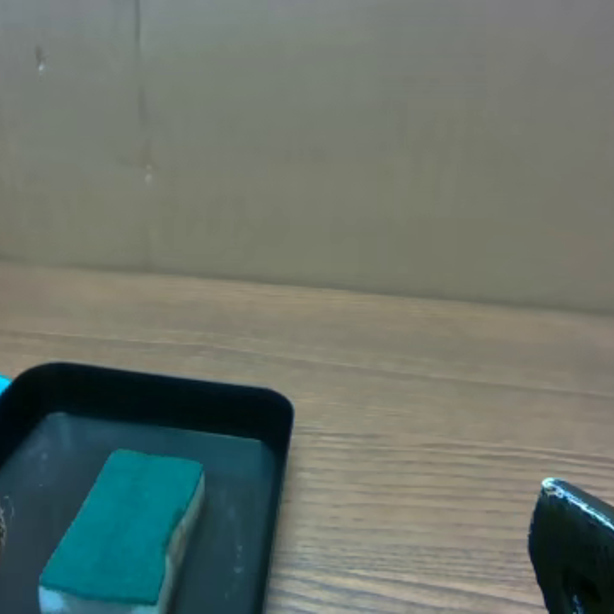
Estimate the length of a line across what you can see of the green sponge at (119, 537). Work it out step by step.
True span ≈ 5.7 cm
Endpoints: (73, 522), (181, 558)
Span in pixels = √((181 − 73)² + (558 − 522)²) = 114 px
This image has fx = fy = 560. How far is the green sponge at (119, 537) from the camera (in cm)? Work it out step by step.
Distance from the camera = focal length × true span ÷ span in pixels = 560 × 5.7 ÷ 114 = 28.0 cm
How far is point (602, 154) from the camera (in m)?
0.516
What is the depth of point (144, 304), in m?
0.568
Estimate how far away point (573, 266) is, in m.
0.570
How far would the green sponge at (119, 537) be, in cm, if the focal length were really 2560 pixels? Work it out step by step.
Distance from the camera = focal length × true span ÷ span in pixels = 2560 × 5.7 ÷ 114 = 128.0 cm
